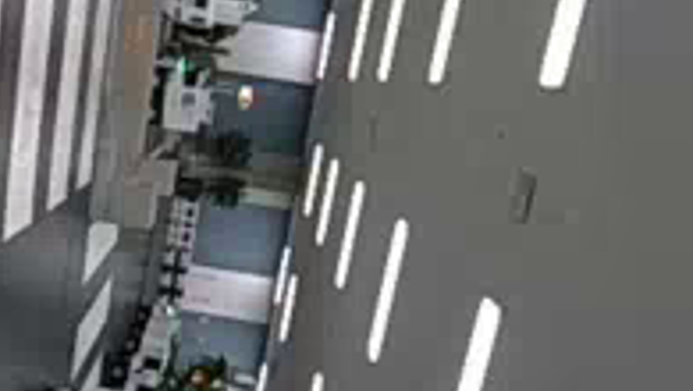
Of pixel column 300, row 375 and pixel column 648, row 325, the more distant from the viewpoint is pixel column 300, row 375.
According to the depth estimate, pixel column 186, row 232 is 13.1m from the camera.
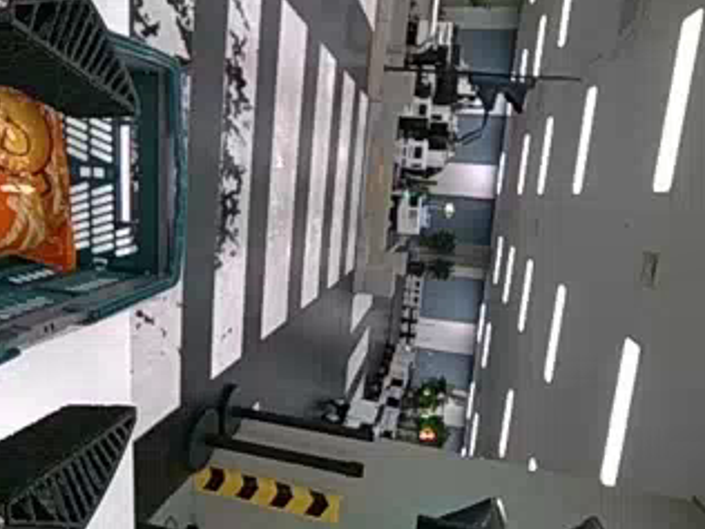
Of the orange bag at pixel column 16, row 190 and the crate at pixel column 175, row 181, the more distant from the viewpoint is the crate.
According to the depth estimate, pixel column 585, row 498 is 2.7m from the camera.
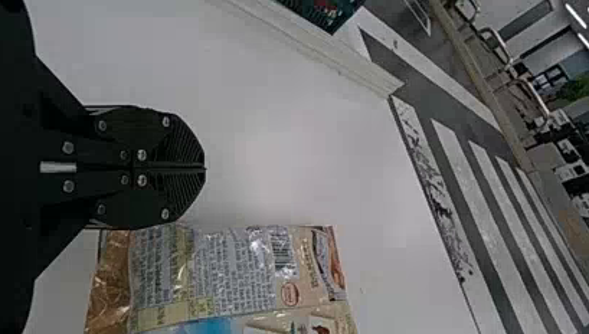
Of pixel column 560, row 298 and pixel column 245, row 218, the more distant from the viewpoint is pixel column 560, row 298.
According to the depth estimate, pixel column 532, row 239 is 3.7m from the camera.
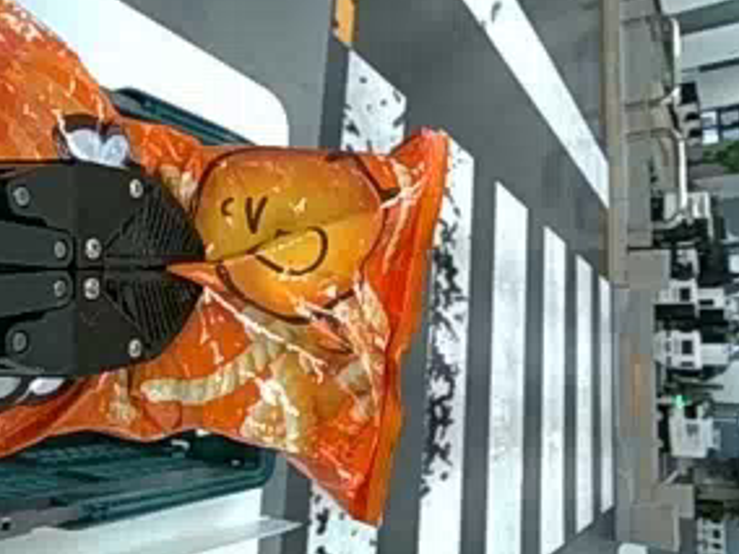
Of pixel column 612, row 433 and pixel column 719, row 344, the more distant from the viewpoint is pixel column 719, row 344.
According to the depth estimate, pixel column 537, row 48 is 4.1m from the camera.
